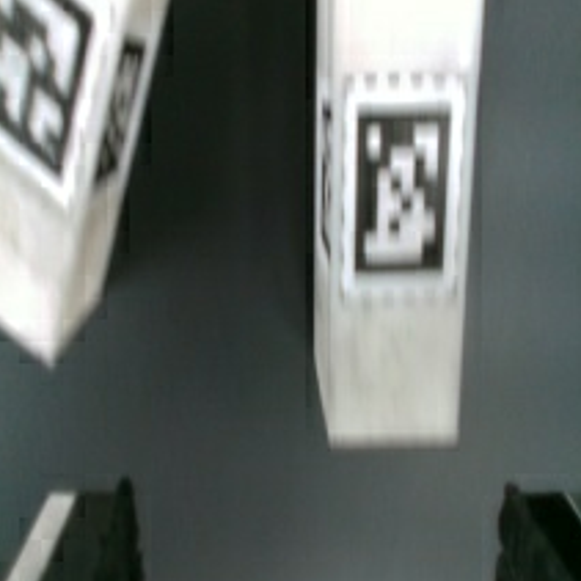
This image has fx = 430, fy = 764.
How far away does the spot at [422, 563] sit from the point where this was shot?

Around 143 mm

How far away does the spot at [122, 166] sit from the point where this was shot?

Around 114 mm

How far away does the spot at [425, 216] sit from the point where this was shot?

Around 95 mm

How far away does the spot at [205, 290] sit from the point where this was shot?

Around 125 mm

